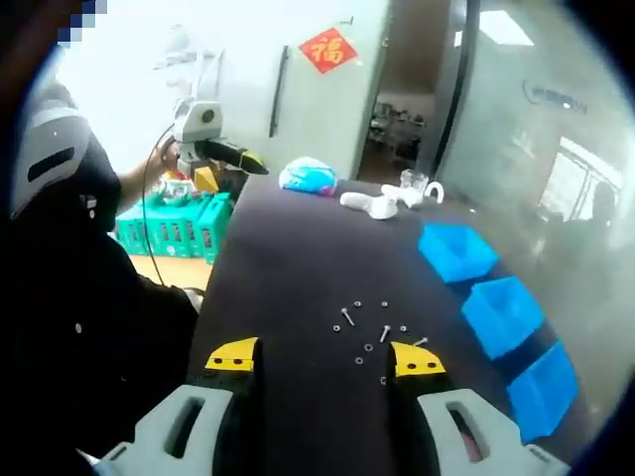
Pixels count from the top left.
[request] Estimate the depth separation of the point at x=343, y=97 relative to the point at x=350, y=200. Reply in plain English.
[reply] I'd say 828 mm.
[request] Can you estimate how far the point at x=350, y=200 is from the point at x=343, y=97? Reply in plain English.
[reply] About 1307 mm.
[request] Figure out whether the point at x=438, y=186 or the point at x=188, y=185 is nearer the camera. Reply in plain English.
[reply] The point at x=438, y=186, it seems.
[request] Work out which of the point at x=418, y=229 and the point at x=362, y=191 is closer to the camera. Reply in plain English.
[reply] The point at x=418, y=229 is closer.
